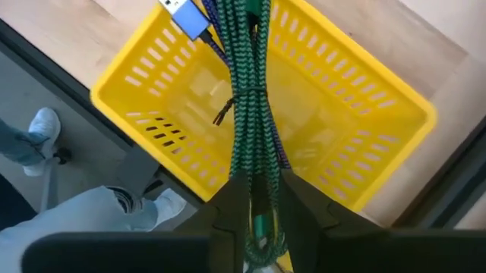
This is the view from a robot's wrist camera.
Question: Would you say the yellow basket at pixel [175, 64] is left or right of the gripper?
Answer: Left.

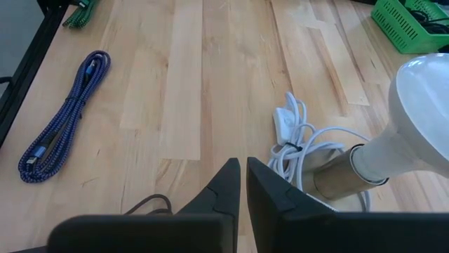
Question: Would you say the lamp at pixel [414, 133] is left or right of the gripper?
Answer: Right.

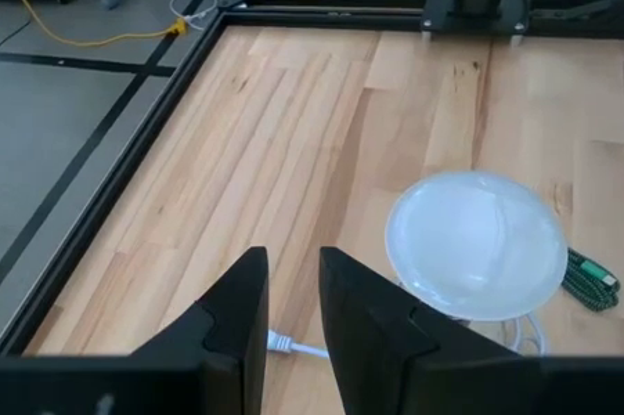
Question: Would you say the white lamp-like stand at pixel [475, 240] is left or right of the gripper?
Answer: Right.

